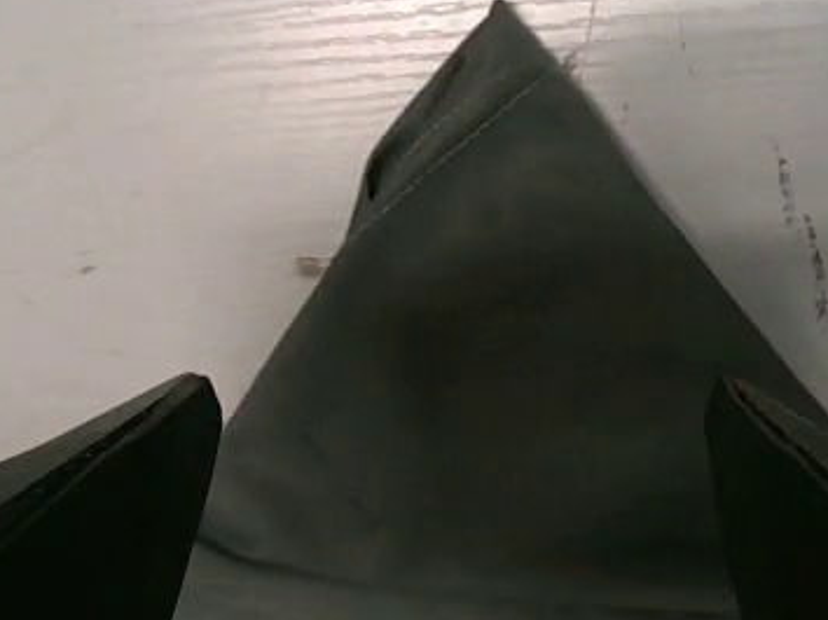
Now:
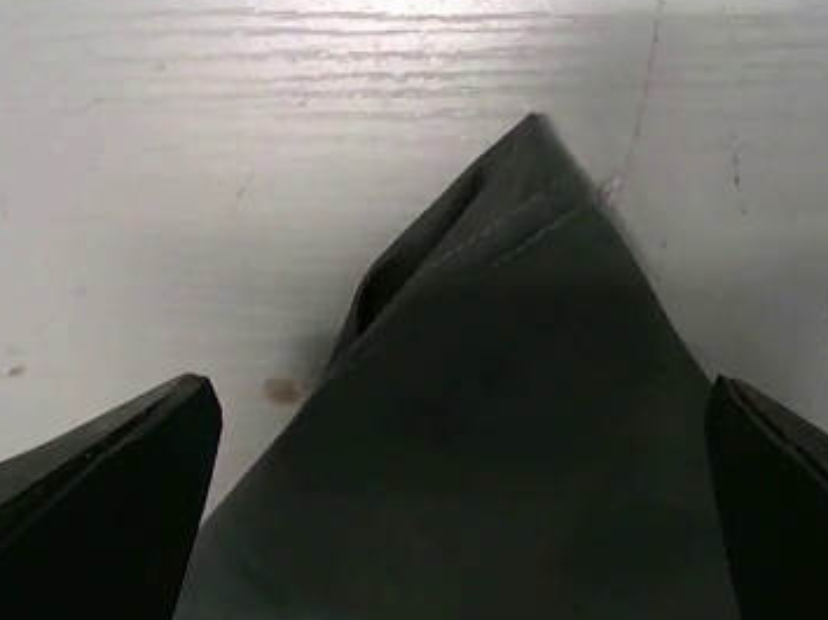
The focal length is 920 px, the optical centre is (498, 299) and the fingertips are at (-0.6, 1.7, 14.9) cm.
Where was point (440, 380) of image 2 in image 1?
[442, 242]
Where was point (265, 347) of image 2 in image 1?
[294, 229]
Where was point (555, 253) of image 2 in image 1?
[529, 116]
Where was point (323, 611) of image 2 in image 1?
[359, 460]
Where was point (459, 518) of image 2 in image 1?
[468, 366]
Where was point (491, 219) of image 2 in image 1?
[471, 90]
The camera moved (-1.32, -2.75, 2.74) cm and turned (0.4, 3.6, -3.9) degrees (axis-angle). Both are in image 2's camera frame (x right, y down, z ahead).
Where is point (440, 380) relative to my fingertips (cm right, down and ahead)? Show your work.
Match in image 1: (442, 242)
Lens distortion: small
Corrected for the turn = (442, 242) rotated by (-0.4, -3.6, 3.9) degrees = (388, 242)
Shift in y = 242 − 380 = -138 px
Pixels from centre = 242 − 299 = -57 px
Depth = (focal length × move down − pixels from centre × move ahead) / shift = (920 × (-2.75) − (-57) × 2.74) / (-138) = (-2530 − (-156.18)) / (-138) = -2373.82 / (-138) = 17.2 cm
Right of the camera = (x − centre x) × depth / focal length = (440 − 498) × 17.2 / 920 = -1.1 cm
Down from the camera = (y − centre y) × depth / focal length = (380 − 299) × 17.2 / 920 = 1.5 cm
Offset = (right, down, depth) − fingertips = (-1.1, 1.5, 17.2) − (-0.6, 1.7, 14.9) = (-0.5, -0.2, 2.3) cm
Is that point where the fingertips would close? no
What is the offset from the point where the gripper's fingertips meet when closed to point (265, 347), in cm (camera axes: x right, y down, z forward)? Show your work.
Match in image 1: (294, 229)
Lens distortion: small
Corrected for the turn = (294, 229) rotated by (-0.4, -3.6, 3.9) degrees = (238, 218)
Shift in y = 218 − 347 = -129 px
Pixels from centre = 218 − 299 = -81 px
Depth = (focal length × move down − pixels from centre × move ahead) / shift = (920 × (-2.75) − (-81) × 2.74) / (-129) = (-2530 − (-221.94)) / (-129) = -2308.06 / (-129) = 17.9 cm
Right of the camera = (x − centre x) × depth / focal length = (265 − 498) × 17.9 / 920 = -4.5 cm
Down from the camera = (y − centre y) × depth / focal length = (347 − 299) × 17.9 / 920 = 0.9 cm
Offset = (right, down, depth) − fingertips = (-4.5, 0.9, 17.9) − (-0.6, 1.7, 14.9) = (-3.9, -0.8, 3.0) cm
Is that point where the fingertips would close? no
